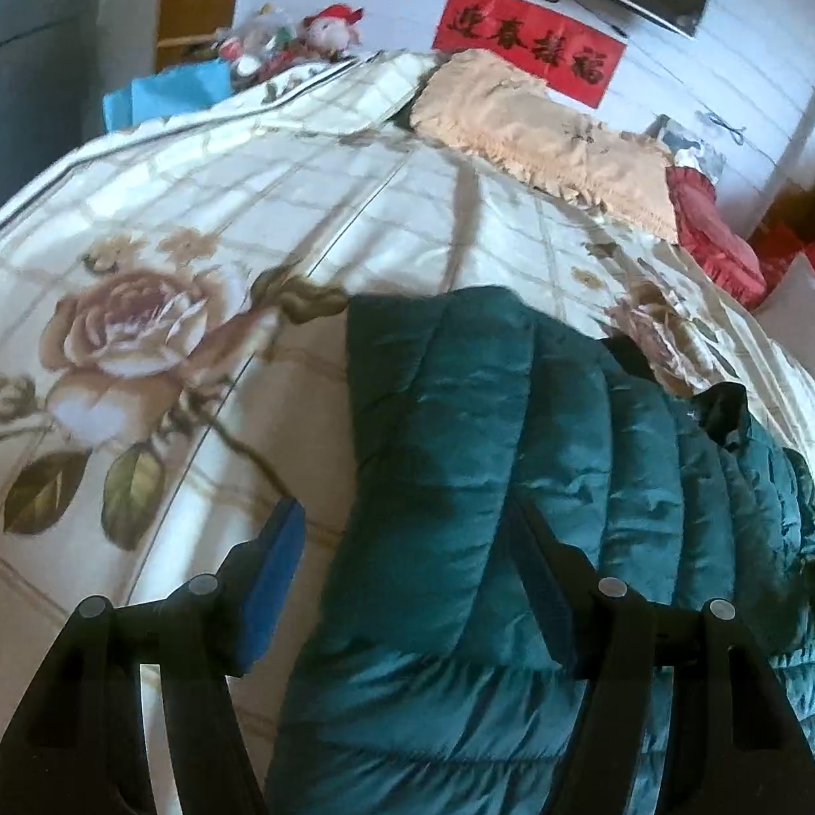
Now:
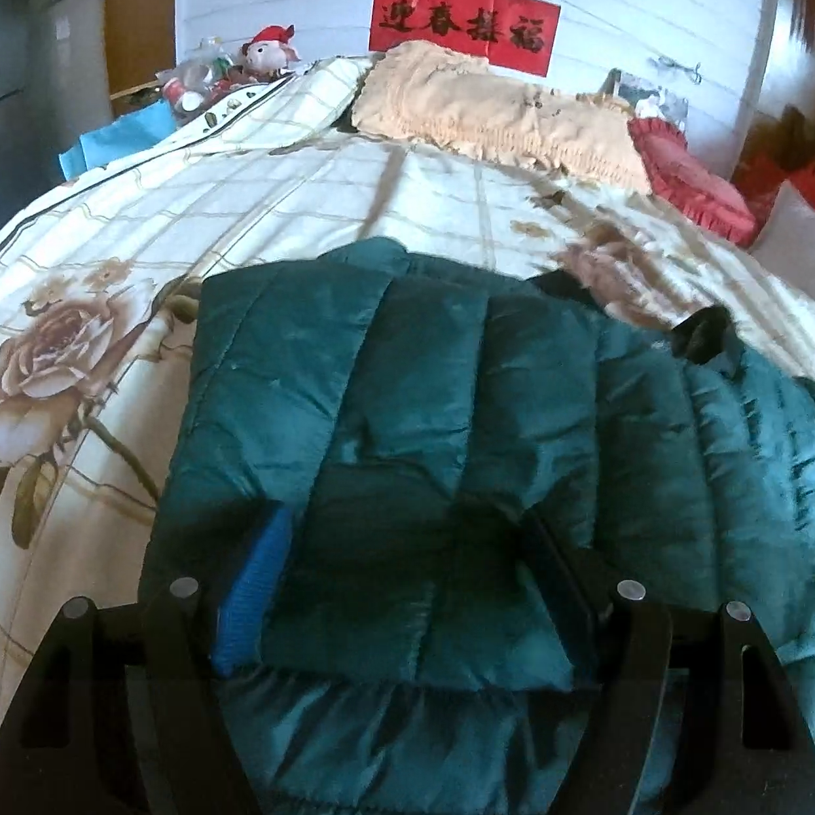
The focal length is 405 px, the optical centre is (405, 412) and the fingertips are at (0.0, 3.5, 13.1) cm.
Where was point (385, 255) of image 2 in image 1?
[513, 309]
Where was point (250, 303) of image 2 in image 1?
[426, 339]
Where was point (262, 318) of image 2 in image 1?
[443, 356]
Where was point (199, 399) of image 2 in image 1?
[393, 425]
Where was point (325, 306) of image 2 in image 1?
[489, 359]
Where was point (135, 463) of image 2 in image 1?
[268, 469]
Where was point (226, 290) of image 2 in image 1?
[390, 318]
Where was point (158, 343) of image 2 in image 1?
[271, 340]
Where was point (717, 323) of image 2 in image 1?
[735, 400]
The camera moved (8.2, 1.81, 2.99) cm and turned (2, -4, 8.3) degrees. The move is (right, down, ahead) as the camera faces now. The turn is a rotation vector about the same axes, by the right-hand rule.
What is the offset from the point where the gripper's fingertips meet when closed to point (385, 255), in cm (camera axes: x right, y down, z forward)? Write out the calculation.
Same point in image 1: (513, 309)
Lens distortion: small
With the camera's turn undone = (513, 309) rotated by (-2, 4, -8.3) degrees = (527, 305)
Shift in x = 527 - 385 = 142 px
Pixels from centre = 527 - 405 = 122 px
Depth = (focal length × move right - pixels from centre × move ahead) / shift = (405 × 8.2 - 122 × 2.99) / 142 = (3321 - 364.78) / 142 = 2956.22 / 142 = 20.8 cm
Right of the camera ≈ -1.0 cm
Down from the camera ≈ -8.5 cm
From the fingertips = (right, down, depth) - fingertips = (-1.0, -8.5, 20.8) - (0.0, 3.5, 13.1) = (-1.0, -12.0, 7.7) cm
Would the fingertips close on that exact spot? no
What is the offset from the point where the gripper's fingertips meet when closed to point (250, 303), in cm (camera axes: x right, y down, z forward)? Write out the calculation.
Same point in image 1: (426, 339)
Lens distortion: small
With the camera's turn undone = (426, 339) rotated by (-2, 4, -8.3) degrees = (444, 349)
Shift in x = 444 - 250 = 194 px
Pixels from centre = 444 - 405 = 39 px
Depth = (focal length × move right - pixels from centre × move ahead) / shift = (405 × 8.2 - 39 × 2.99) / 194 = (3321 - 116.61) / 194 = 3204.39 / 194 = 16.5 cm
Right of the camera ≈ -6.8 cm
Down from the camera ≈ -4.8 cm
From the fingertips = (right, down, depth) - fingertips = (-6.8, -4.8, 16.5) - (0.0, 3.5, 13.1) = (-6.8, -8.3, 3.4) cm
Would the fingertips close on that exact spot? no
